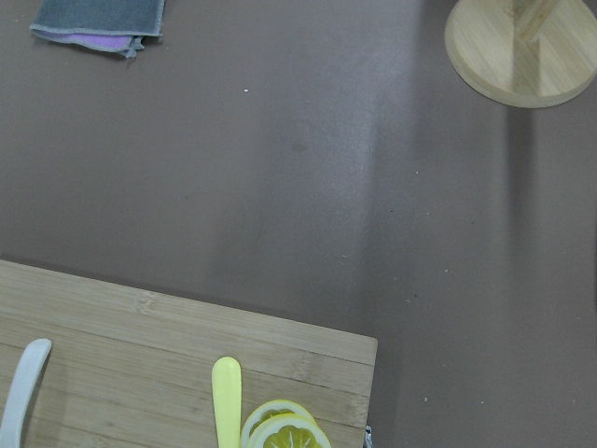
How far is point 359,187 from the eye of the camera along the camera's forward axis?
0.387 meters

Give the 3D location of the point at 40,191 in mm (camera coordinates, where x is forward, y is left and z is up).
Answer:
(396, 239, 28)

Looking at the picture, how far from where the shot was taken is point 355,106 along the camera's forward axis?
0.412 meters

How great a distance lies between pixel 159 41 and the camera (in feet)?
1.457

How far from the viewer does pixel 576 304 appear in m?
0.350

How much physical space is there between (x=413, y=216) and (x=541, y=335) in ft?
0.452

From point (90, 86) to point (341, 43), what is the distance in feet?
0.836

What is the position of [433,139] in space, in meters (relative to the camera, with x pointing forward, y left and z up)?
(0.399, -0.124, 0.077)

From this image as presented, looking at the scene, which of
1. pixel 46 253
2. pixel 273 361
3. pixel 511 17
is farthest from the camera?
pixel 511 17

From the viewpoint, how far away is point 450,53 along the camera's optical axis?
0.424 m

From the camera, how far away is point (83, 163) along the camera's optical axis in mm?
404

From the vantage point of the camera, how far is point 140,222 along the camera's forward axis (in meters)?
0.384

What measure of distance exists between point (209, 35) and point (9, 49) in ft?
0.688

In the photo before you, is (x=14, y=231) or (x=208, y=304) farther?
(x=14, y=231)

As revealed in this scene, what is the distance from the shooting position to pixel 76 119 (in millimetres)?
419

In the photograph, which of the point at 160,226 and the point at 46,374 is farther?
the point at 160,226

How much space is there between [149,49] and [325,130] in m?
0.202

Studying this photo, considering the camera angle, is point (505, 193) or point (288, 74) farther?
point (288, 74)

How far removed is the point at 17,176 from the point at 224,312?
0.793 feet

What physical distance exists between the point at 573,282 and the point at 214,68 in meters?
0.379

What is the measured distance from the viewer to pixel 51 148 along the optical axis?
41.0 centimetres

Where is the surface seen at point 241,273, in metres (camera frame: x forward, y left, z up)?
(0.367, 0.050, -0.044)

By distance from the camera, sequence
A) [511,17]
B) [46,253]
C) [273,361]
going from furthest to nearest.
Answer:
[511,17]
[46,253]
[273,361]
